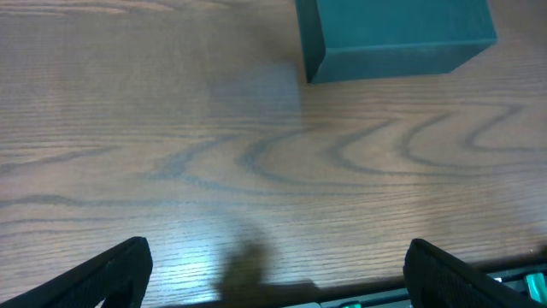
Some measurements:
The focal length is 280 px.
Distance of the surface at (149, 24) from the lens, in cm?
36.6 cm

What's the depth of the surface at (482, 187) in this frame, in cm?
37.2 cm

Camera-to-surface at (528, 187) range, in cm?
37.7 cm

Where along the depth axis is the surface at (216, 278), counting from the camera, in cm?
32.7 cm

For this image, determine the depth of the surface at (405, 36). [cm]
29.6 cm

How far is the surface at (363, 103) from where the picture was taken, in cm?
37.5 cm

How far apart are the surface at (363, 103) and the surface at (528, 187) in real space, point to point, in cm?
25.6 cm

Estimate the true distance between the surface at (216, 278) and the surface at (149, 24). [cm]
33.6 cm

